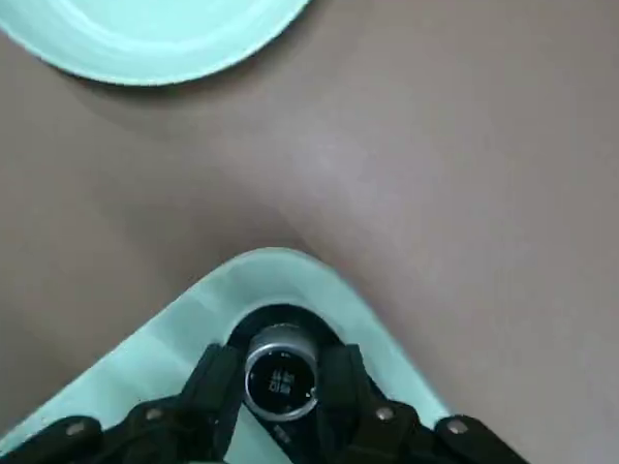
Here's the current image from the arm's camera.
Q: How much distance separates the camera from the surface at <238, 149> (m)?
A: 0.223
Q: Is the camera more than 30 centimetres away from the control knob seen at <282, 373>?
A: No
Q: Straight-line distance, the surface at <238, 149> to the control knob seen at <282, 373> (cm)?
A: 12.6
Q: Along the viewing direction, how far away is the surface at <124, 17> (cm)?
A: 21.3
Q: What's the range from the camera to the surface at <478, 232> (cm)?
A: 22.4
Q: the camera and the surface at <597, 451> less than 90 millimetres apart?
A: No
